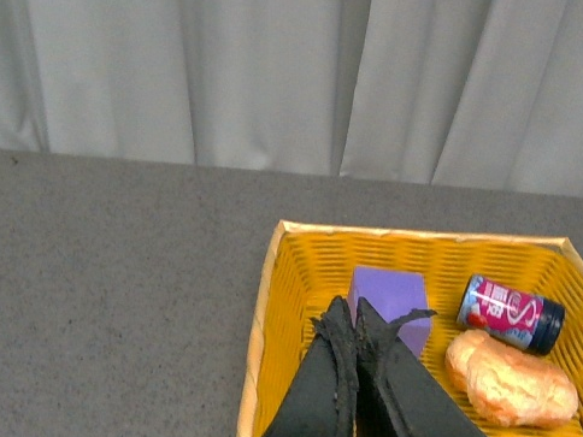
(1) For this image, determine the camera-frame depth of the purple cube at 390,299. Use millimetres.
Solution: about 377mm
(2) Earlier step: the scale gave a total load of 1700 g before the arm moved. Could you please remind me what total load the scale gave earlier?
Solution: 1700 g
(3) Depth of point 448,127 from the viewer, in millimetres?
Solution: about 610mm
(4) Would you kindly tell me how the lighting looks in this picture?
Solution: Soft and fairly even.
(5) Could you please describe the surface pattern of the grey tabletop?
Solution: The grey surface has a fine, speckled texture.
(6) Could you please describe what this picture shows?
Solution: A dark gripper reaches over a yellow bin holding several objects, set on a grey surface in front of a pale curtain.
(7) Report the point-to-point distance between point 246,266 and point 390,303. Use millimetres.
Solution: about 182mm
